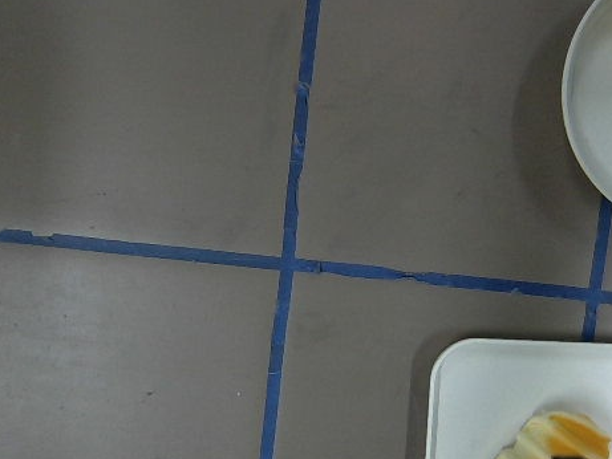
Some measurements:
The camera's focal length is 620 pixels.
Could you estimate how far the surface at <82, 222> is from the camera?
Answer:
around 45.6cm
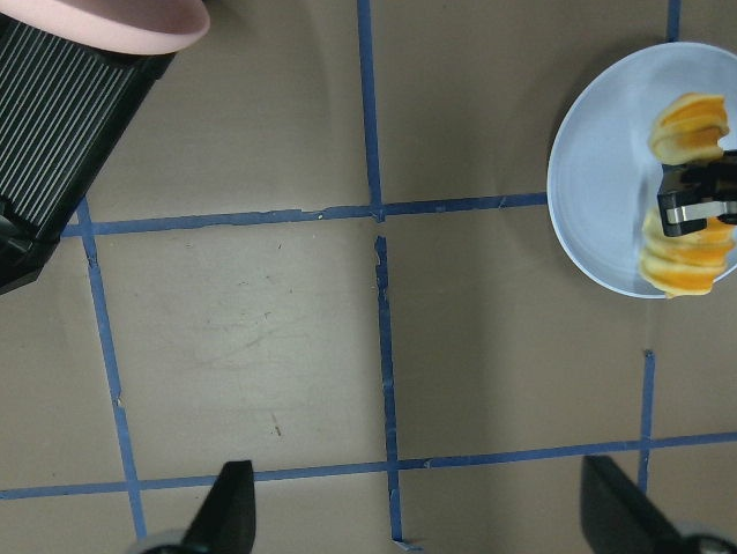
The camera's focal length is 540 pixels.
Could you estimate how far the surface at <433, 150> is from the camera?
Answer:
around 43.4cm
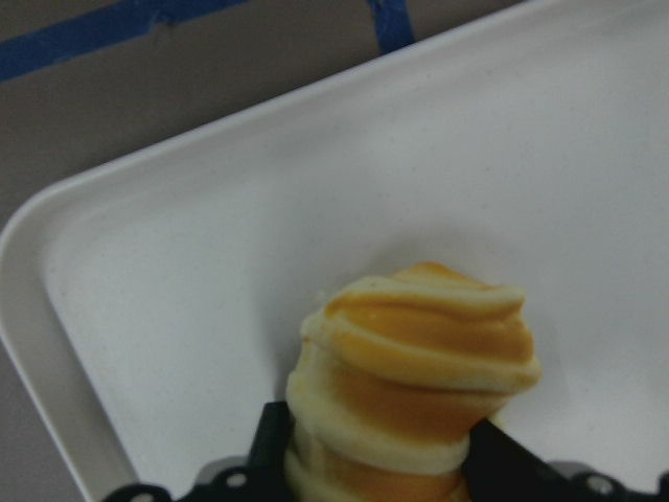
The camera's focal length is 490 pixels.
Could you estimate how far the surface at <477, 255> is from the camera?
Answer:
around 14.2cm
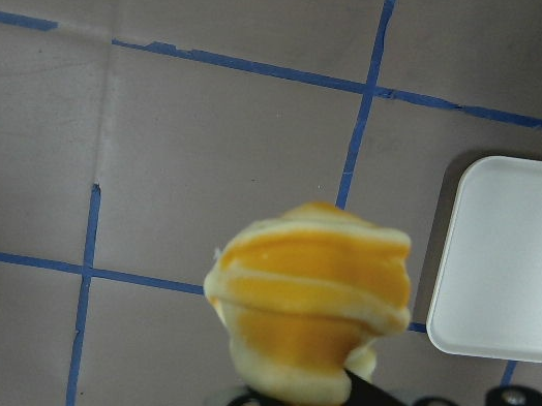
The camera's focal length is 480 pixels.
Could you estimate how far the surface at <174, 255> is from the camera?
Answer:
around 49.9cm
